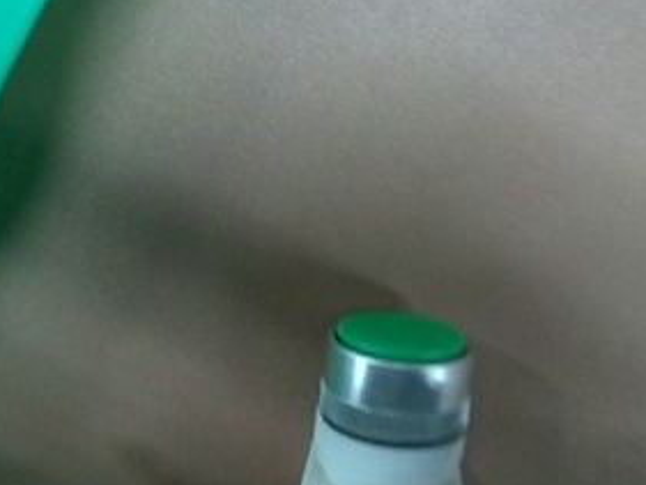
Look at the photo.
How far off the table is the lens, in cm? 17.1 centimetres
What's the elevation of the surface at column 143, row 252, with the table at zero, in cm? 0.0 centimetres
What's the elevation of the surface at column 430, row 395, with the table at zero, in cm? 3.7 centimetres
